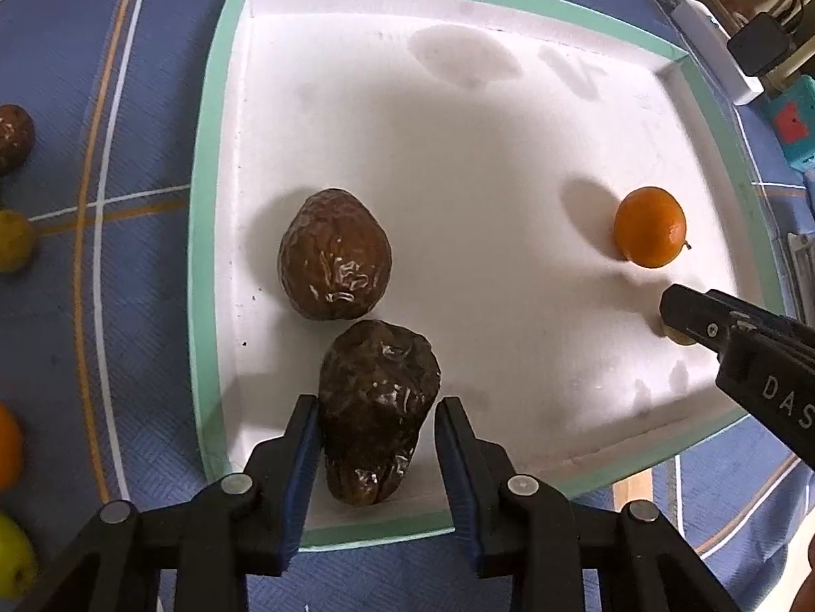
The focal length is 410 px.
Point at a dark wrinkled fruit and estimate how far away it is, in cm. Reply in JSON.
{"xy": [380, 375], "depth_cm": 10.5}
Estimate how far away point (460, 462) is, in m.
0.085
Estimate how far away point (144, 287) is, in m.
0.132
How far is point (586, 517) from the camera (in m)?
0.067
